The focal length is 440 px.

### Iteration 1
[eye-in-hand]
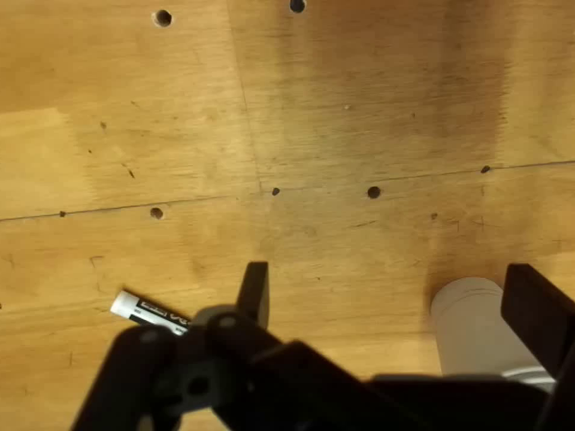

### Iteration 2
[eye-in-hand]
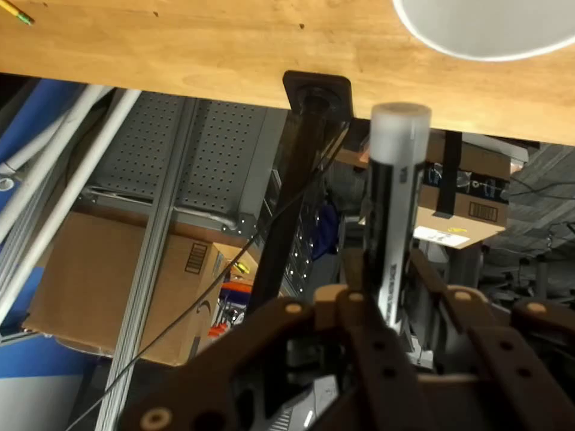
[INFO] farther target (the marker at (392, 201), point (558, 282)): Point (558, 282)
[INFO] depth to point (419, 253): 6.2 in
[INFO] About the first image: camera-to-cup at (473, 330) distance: 11.6 in
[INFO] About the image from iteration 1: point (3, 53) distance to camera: 11.1 in
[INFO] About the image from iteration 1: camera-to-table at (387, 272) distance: 13.5 in
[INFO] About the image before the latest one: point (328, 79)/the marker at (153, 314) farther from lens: The marker at (153, 314)
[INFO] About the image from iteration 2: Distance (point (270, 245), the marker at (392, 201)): 13.0 in
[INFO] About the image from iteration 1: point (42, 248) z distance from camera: 13.7 in
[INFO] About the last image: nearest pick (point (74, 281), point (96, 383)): Point (74, 281)
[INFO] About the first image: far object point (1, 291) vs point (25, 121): Point (1, 291)
